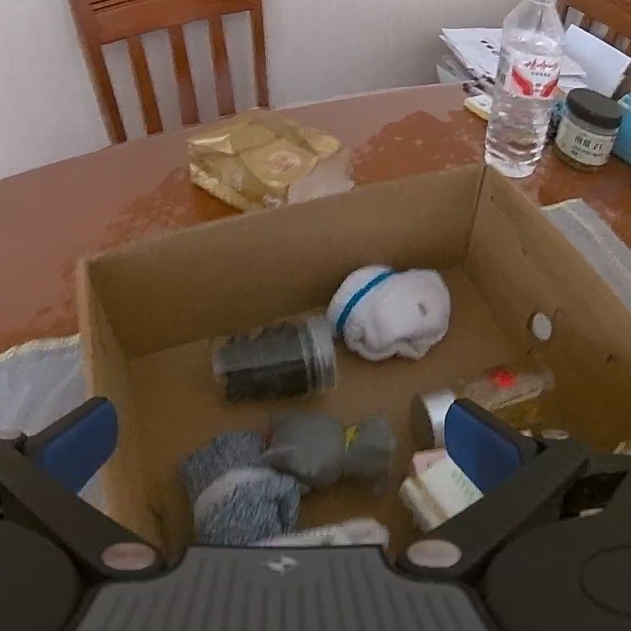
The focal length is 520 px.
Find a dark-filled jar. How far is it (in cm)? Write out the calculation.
Location: (274, 363)
Edges: (214, 370), (335, 351)
Size in pixels = √((335 − 214)² + (370 − 351)²) = 122 px
Real size ≈ 7.6 cm
Distance = focal length × real size ÷ size in pixels = 520 × 7.6 ÷ 122 = 32.4 cm
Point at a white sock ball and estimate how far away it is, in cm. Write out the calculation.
Location: (392, 314)
Edges: (326, 313), (450, 313)
Size in pixels = 450 − 326 = 124 px
Real size ≈ 8.6 cm
Distance = focal length × real size ÷ size in pixels = 520 × 8.6 ÷ 124 = 36.1 cm
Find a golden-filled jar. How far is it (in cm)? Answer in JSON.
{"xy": [504, 387], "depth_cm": 29.3}
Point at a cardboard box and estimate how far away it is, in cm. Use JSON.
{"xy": [594, 293], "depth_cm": 27.4}
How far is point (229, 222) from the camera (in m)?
0.307
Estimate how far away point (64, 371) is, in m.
0.357
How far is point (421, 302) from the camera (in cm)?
33.7
